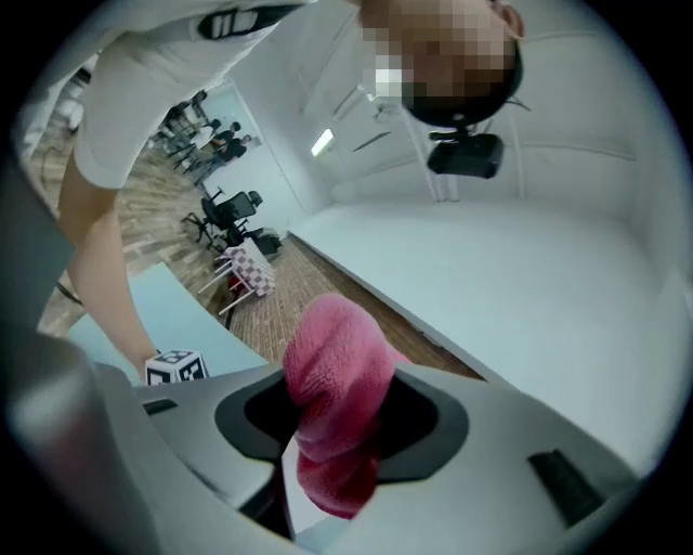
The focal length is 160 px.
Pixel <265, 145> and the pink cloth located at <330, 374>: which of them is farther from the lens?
Pixel <265, 145>.
